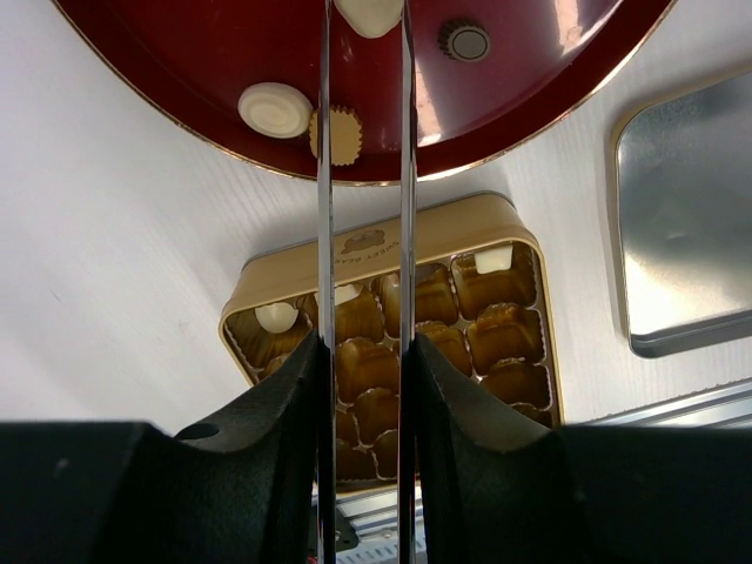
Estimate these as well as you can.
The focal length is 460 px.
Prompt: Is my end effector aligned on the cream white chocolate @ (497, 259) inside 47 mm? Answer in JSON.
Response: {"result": false}

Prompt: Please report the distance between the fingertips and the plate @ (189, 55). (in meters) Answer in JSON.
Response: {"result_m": 0.180}

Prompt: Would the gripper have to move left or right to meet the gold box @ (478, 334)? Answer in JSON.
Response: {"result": "right"}

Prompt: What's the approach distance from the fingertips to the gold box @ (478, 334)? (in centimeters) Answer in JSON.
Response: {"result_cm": 8.5}

